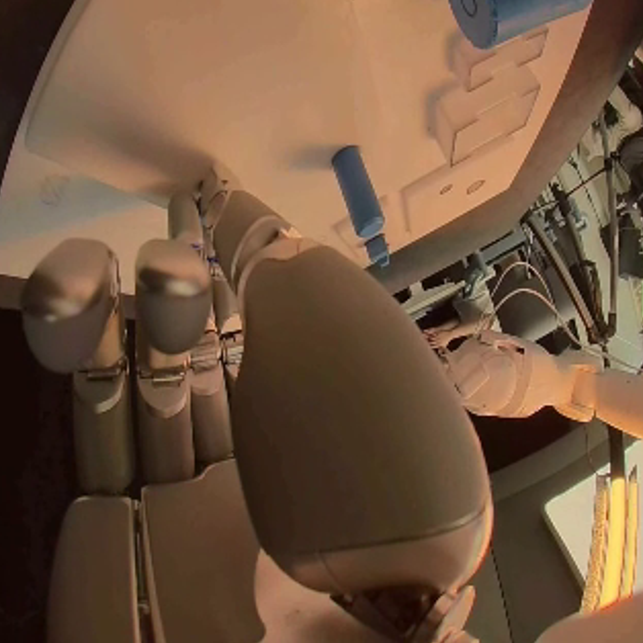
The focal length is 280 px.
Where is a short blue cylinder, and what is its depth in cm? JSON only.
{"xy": [355, 183], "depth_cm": 12.9}
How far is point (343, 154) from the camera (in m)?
0.138
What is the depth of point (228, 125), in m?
0.113
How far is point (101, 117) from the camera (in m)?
0.084
